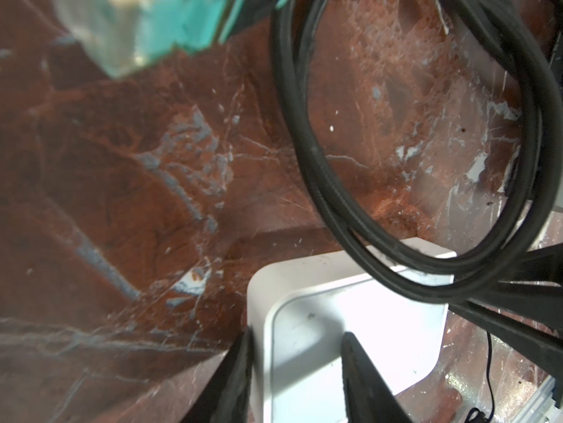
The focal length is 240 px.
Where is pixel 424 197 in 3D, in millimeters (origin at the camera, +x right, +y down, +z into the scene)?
(82, -8, 129)

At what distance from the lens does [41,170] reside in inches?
2.66

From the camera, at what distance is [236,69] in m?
0.079

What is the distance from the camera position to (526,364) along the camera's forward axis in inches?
10.22

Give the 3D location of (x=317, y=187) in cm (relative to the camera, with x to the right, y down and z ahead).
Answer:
(1.1, -0.7, 7.0)

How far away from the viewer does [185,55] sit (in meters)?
0.074

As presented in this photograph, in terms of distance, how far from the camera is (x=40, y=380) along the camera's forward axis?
7.8 centimetres

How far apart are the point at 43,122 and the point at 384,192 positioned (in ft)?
0.409

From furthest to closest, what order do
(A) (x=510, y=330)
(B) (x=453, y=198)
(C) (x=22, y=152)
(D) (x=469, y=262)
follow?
1. (B) (x=453, y=198)
2. (A) (x=510, y=330)
3. (D) (x=469, y=262)
4. (C) (x=22, y=152)

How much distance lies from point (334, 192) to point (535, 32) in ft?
0.619

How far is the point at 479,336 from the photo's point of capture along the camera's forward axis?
0.195 m

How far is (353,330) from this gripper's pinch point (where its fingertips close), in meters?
0.024

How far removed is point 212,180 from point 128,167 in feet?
0.078

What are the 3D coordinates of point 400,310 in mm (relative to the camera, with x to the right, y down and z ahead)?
(54, 41, 103)

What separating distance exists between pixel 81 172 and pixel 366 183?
10.5 cm

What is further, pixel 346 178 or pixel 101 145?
pixel 346 178

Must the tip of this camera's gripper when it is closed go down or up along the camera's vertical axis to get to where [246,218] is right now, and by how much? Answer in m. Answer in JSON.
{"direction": "up", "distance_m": 0.048}

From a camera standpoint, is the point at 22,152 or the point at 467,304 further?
the point at 467,304

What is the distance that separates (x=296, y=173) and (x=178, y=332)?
0.235 feet

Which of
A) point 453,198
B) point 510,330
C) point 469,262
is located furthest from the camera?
point 453,198

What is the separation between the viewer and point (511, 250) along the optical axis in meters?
0.087

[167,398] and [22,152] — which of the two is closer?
[22,152]

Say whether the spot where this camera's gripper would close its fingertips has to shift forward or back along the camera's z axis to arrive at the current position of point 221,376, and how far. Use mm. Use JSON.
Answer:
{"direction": "back", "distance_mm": 22}

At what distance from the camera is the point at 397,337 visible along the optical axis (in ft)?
0.350

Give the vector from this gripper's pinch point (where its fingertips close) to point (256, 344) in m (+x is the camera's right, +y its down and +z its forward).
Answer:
(-0.015, -0.005, -0.007)

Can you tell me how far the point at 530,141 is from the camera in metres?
0.104

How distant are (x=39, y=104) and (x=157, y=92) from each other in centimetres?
2.7
